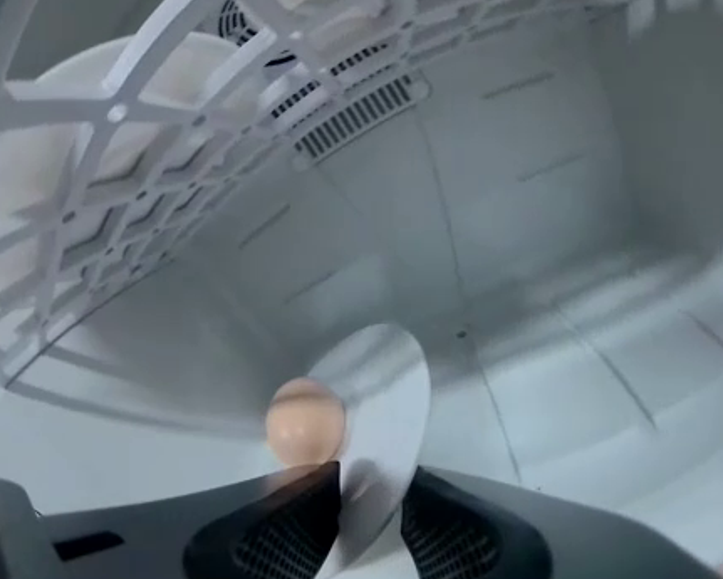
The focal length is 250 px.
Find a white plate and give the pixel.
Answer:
(383, 385)

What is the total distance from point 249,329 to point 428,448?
0.606ft

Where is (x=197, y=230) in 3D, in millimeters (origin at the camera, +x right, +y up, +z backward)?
(-130, 51, -187)

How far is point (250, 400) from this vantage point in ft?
0.646

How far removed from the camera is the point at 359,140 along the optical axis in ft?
0.536

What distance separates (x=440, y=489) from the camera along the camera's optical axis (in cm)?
6.8

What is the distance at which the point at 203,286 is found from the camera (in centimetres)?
20.4

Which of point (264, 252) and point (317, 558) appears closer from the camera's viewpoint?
point (317, 558)

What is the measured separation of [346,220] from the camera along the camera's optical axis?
0.187 meters

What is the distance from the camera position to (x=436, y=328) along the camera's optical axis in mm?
193

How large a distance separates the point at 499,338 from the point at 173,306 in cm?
23.8

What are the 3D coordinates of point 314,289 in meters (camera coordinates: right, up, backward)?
(-0.039, 0.000, -0.210)

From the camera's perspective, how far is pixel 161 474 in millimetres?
103

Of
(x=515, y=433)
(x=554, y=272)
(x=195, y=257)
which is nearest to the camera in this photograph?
(x=515, y=433)

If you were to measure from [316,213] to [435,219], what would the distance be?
0.085 m

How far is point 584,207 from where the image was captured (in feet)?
0.520

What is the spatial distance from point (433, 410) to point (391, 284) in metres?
0.104

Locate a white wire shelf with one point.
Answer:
(218, 109)

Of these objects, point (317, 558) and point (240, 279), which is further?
point (240, 279)
